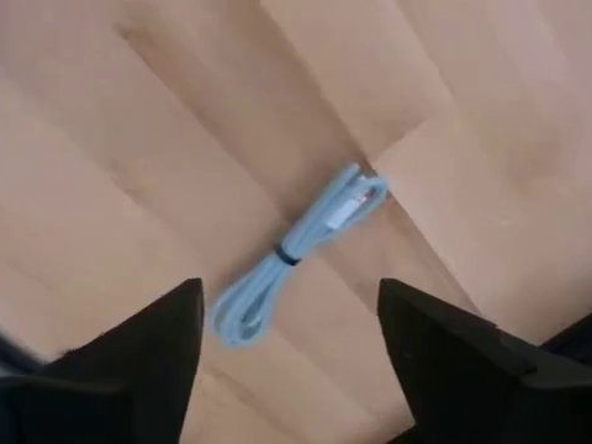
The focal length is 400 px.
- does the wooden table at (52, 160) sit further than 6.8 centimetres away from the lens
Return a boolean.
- true
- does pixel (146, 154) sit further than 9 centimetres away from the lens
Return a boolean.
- true
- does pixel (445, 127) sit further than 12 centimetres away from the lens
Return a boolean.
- true
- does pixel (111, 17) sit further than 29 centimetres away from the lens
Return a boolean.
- false
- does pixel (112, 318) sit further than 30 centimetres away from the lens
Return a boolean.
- false
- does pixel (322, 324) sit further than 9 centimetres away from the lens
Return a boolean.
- true
